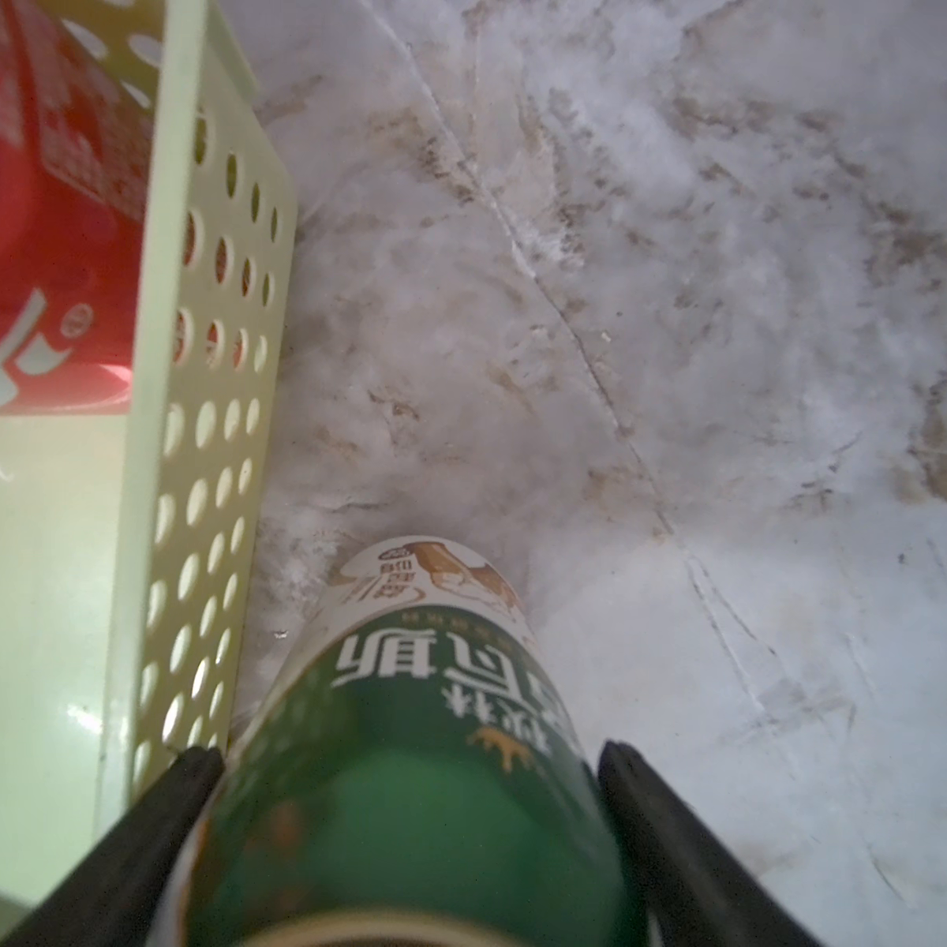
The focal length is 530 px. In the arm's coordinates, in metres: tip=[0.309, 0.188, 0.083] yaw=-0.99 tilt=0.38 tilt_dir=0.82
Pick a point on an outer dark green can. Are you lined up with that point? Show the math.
Outer dark green can: pixel (428, 656)
Where the gripper would land: (435, 624)
Gap right in the picture ≈ 0.003 m
Gap up in the picture ≈ 0.025 m (as if seen from straight overhead; perspective puts the point's pixel below the landing spot)
Picture right, in the arm's axes = (cos(yaw), sin(yaw)) = (cos(-0.99), sin(-0.99)) = (0.549, -0.836)
Picture up, in the arm's axes = (-sin(yaw), cos(yaw)) = (0.836, 0.549)
Move = gap right · picture right + gap up · picture up = 0.003 · (0.549, -0.836) + 0.025 · (0.836, 0.549) = (0.023, 0.011) m
New position = tip + move = (0.309, 0.188) + (0.023, 0.011) = (0.332, 0.199) m
Distance to move = √(0.023² + 0.011²) = 0.025 m
Lined up (within 0.02 m)? 0.025 ≥ 0.02, so no
